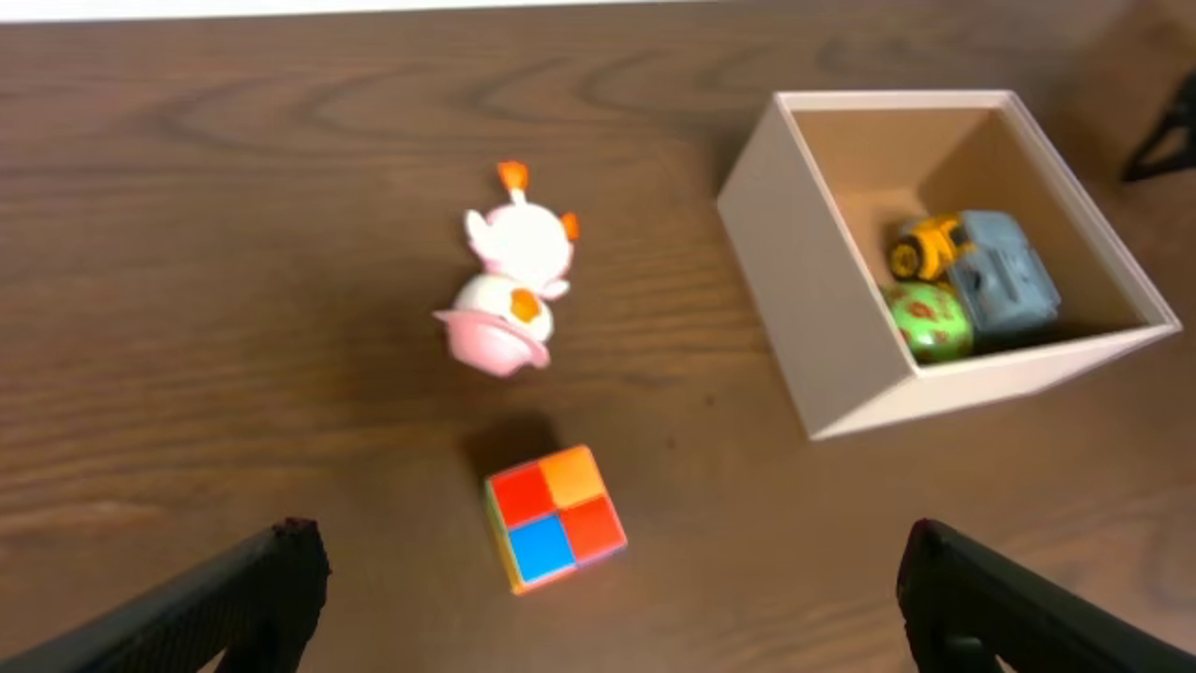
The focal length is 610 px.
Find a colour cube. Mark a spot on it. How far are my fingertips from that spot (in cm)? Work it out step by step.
Where the fingertips would meet: pixel (596, 553), depth ≈ 9.5 cm
Colour cube: pixel (557, 529), depth ≈ 27.0 cm
Forward = object depth - fingertip depth = 27.0 - 9.5 = 17.5 cm
Right of the fingertips ≈ -1.9 cm
Down from the fingertips ≈ 5.2 cm
Total distance = √(forward² + right² + down²) = √(17.5² + (-1.9)² + 5.2²) = 18.4 cm
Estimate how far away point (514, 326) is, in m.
0.312
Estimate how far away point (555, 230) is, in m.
0.353
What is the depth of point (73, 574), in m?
0.267
